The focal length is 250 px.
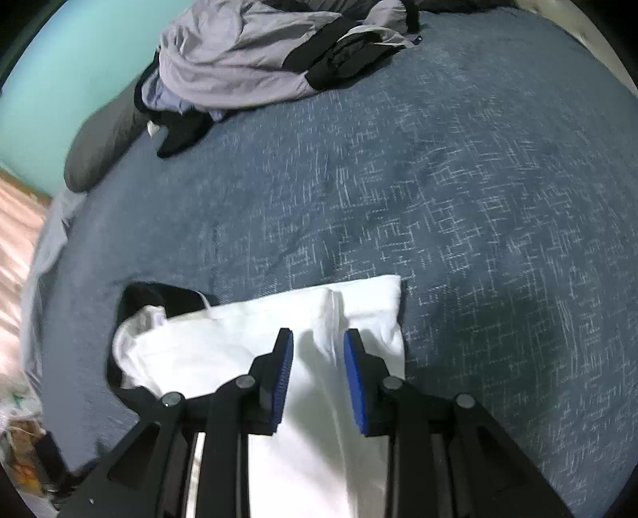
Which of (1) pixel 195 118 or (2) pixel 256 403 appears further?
(1) pixel 195 118

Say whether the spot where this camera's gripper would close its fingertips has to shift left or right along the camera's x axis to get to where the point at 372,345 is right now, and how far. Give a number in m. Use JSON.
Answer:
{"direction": "right", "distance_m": 0.029}

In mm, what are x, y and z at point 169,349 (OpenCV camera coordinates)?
(-105, 56, 145)

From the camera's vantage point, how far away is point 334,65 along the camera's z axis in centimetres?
24.8

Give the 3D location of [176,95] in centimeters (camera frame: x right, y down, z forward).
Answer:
(-26.6, -33.3, 31.6)

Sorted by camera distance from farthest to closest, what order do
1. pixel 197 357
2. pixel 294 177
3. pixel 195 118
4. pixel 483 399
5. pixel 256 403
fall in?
pixel 195 118
pixel 294 177
pixel 197 357
pixel 483 399
pixel 256 403

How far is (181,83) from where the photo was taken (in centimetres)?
30.1

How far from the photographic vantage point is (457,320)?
0.122 metres

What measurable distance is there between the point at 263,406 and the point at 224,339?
0.088 metres

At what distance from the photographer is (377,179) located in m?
0.174

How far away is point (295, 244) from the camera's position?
0.587ft

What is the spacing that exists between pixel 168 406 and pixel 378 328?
0.363ft

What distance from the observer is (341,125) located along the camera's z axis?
217 mm

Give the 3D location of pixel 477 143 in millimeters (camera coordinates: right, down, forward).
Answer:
(133, -106, 151)

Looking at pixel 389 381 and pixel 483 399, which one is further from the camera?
pixel 483 399

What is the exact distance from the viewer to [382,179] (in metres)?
0.172

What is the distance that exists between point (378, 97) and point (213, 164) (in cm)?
22.3

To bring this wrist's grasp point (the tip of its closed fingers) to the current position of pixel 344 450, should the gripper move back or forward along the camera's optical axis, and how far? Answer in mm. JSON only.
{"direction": "back", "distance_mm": 33}

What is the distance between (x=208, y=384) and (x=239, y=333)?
3.9cm

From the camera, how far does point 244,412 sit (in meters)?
0.062

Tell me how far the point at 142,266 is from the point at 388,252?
29.6 centimetres

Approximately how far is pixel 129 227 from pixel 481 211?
474 millimetres

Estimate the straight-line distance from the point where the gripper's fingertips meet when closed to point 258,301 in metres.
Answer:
0.049

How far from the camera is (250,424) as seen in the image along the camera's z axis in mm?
58

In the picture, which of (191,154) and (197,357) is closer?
(197,357)

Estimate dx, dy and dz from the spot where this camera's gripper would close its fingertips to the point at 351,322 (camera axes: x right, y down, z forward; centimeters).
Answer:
(1.9, -0.7, 0.9)

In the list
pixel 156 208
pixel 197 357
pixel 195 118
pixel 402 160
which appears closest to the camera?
pixel 197 357
